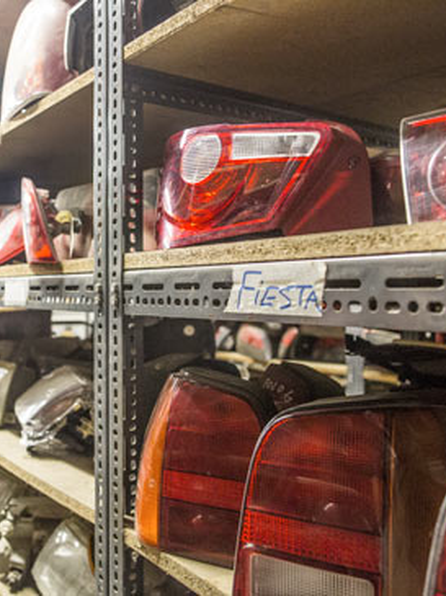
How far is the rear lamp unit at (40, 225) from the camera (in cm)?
127.1
